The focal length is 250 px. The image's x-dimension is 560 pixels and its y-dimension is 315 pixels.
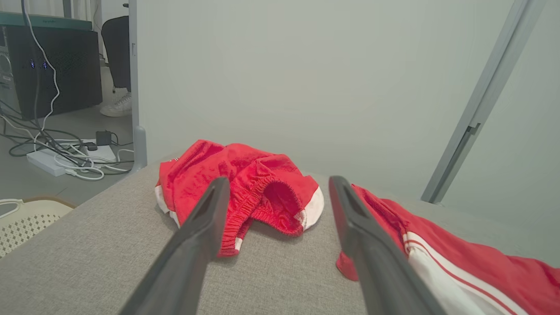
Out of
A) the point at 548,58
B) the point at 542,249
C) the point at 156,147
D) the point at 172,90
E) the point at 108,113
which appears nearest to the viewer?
the point at 542,249

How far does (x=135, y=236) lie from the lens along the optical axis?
273 millimetres

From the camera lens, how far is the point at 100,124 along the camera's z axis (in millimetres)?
1536

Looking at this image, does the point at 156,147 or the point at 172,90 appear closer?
the point at 172,90

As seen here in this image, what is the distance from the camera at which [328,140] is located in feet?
2.53

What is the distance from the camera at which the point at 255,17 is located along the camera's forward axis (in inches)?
27.46

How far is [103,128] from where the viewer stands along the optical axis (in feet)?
4.88

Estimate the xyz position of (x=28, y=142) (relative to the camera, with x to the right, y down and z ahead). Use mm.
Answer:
(-1163, -72, 1147)

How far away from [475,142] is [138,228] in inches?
32.79

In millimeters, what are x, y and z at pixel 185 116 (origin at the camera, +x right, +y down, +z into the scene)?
(-312, -136, 851)

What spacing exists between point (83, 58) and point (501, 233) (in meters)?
2.21

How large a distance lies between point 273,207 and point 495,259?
0.25 metres

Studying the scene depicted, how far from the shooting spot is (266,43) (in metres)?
0.72

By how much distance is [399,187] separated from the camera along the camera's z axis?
0.77 metres

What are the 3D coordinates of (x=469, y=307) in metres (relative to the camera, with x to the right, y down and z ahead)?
(0.169, 0.133, 0.208)

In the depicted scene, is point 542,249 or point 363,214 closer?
point 363,214

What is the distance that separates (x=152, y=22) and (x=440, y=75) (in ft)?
2.73

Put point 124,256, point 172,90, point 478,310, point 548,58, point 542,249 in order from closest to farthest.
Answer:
1. point 478,310
2. point 124,256
3. point 542,249
4. point 548,58
5. point 172,90

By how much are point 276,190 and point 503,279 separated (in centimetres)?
25.0

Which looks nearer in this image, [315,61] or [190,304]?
[190,304]

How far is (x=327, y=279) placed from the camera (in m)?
0.25

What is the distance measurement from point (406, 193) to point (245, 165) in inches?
24.64

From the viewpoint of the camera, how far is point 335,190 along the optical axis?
0.306 ft
